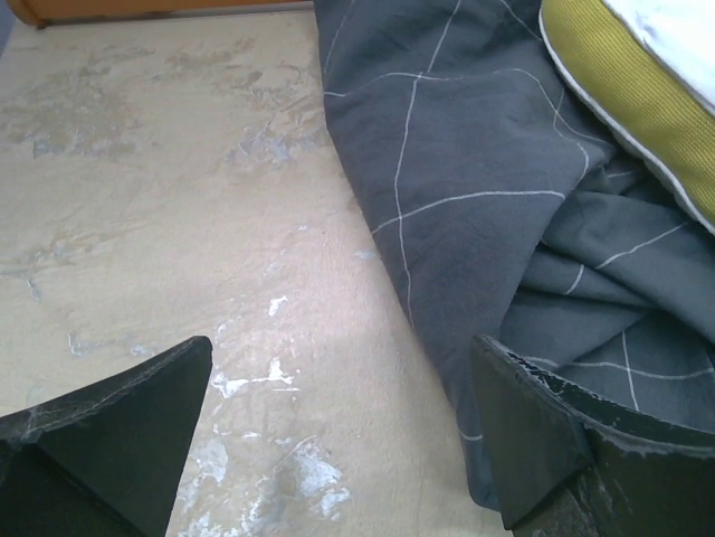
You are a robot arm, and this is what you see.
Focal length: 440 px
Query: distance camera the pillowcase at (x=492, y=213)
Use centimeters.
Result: Approximately 17.3 centimeters.
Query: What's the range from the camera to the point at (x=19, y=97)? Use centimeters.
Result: Approximately 32.8 centimeters.
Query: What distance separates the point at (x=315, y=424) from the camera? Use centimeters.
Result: Approximately 21.2 centimeters.
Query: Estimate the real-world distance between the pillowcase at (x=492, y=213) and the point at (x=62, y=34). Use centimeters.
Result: Approximately 40.1 centimeters.
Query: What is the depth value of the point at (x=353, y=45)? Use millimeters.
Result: Approximately 276 millimeters.
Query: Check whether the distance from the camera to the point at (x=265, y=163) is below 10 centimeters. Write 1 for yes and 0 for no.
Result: 0
